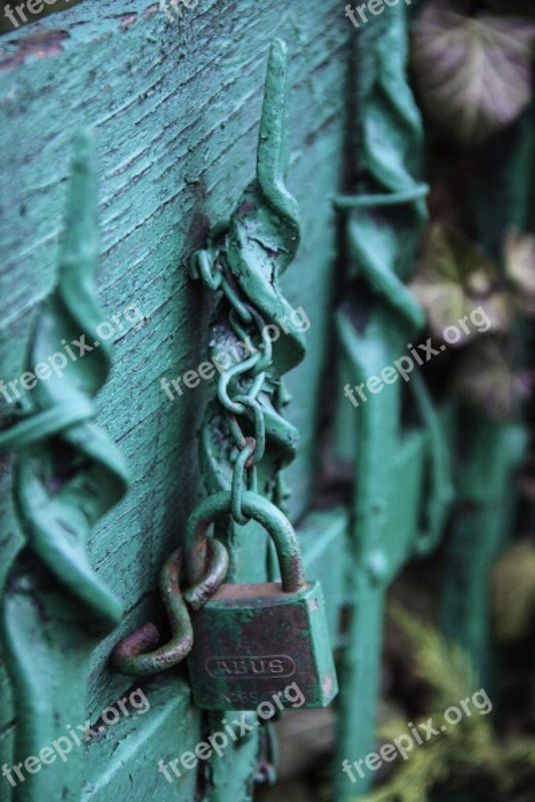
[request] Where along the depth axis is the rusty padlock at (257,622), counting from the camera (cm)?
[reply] Judging by eye, the rusty padlock at (257,622) is 58.7 centimeters from the camera.
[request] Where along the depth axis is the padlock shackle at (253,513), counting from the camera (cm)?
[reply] Judging by eye, the padlock shackle at (253,513) is 57.3 centimeters from the camera.
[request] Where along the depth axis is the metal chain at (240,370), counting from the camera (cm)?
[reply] Judging by eye, the metal chain at (240,370) is 58.2 centimeters from the camera.
